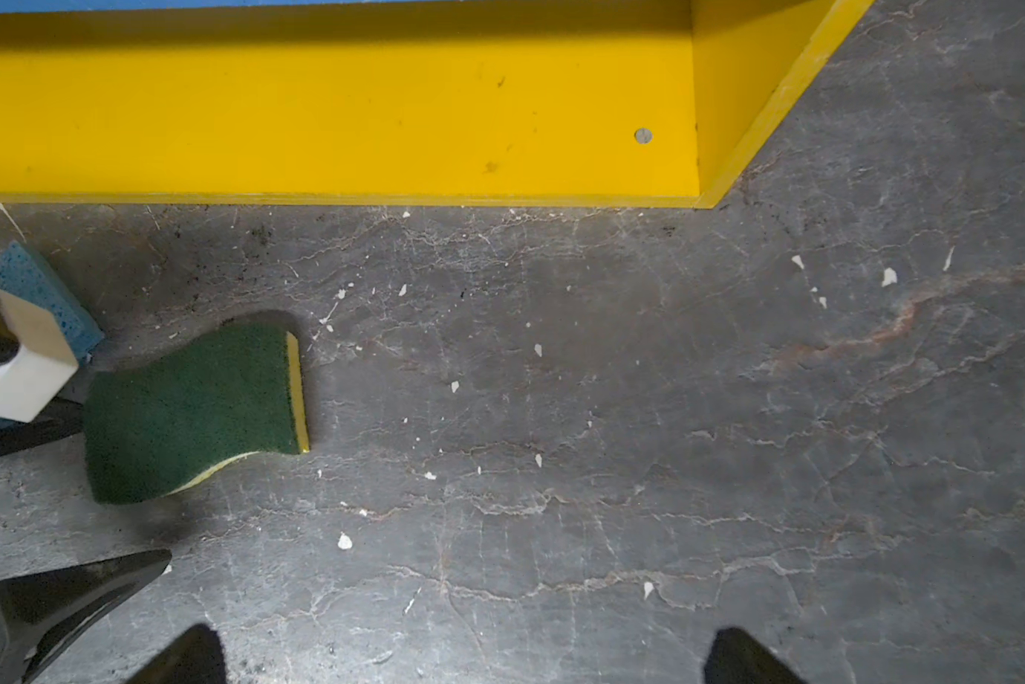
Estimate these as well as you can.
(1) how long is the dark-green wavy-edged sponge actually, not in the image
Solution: Tip to tip, the dark-green wavy-edged sponge measures about 11.6 centimetres.
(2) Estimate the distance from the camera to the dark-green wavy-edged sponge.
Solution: Relative to the camera, the dark-green wavy-edged sponge sits at a depth of 26.1 centimetres.
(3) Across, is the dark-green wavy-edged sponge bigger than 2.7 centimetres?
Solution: Yes
